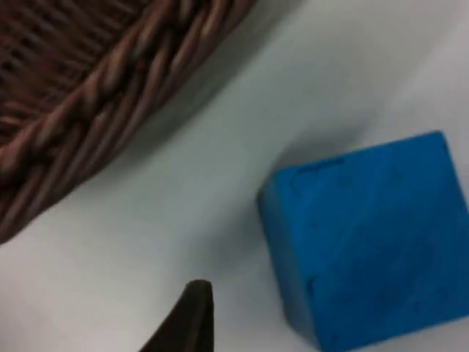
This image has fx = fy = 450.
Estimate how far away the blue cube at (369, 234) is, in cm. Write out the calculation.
Actual span ≈ 4.9 cm
Opposite edges: (348, 153), (395, 336)
Span in pixels = √((395 - 348)² + (336 - 153)²) = 189 px
Distance from the camera = focal length × actual span / span in pixels = 450 × 4.9 / 189 = 11.7 cm
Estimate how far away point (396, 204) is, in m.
0.120
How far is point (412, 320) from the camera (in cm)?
11.6
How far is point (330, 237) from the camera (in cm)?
11.7
